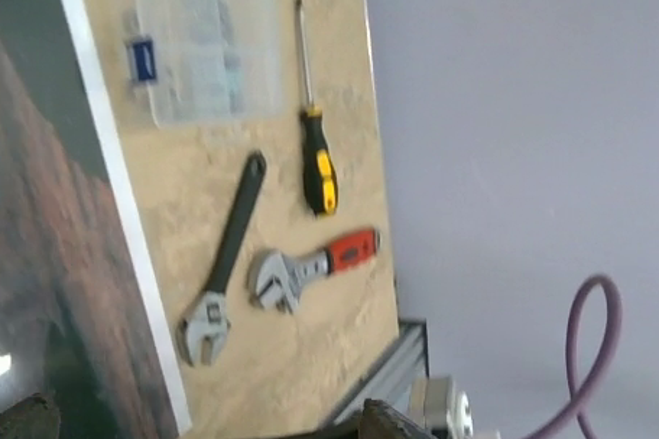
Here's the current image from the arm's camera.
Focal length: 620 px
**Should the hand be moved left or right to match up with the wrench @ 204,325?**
Left, no doubt.

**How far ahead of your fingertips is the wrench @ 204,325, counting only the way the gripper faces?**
I'd say 0.234 meters.

